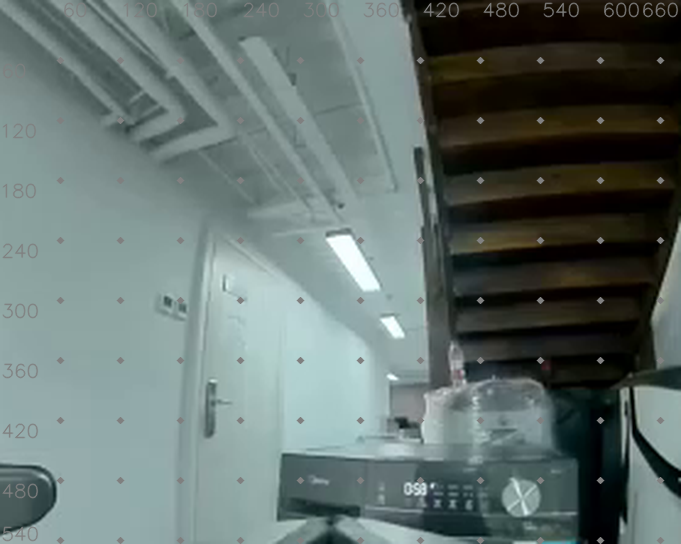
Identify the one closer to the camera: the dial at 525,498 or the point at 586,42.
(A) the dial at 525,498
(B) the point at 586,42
(A)
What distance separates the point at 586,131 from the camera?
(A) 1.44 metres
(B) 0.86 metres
(A)
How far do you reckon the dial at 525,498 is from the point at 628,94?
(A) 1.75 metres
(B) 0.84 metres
(A)
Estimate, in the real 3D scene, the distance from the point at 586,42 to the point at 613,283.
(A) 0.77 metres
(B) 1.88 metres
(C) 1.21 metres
(C)
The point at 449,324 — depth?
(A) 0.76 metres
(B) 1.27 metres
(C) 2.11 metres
(C)
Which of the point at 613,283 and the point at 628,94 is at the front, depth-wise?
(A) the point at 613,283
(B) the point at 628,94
(B)
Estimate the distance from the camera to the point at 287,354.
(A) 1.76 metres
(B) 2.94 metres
(B)
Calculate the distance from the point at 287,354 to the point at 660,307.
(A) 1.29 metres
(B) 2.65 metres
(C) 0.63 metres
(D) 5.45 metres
(B)
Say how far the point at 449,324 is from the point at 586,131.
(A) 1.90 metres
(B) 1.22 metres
(B)
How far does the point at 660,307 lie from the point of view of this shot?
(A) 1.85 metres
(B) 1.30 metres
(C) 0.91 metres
(A)
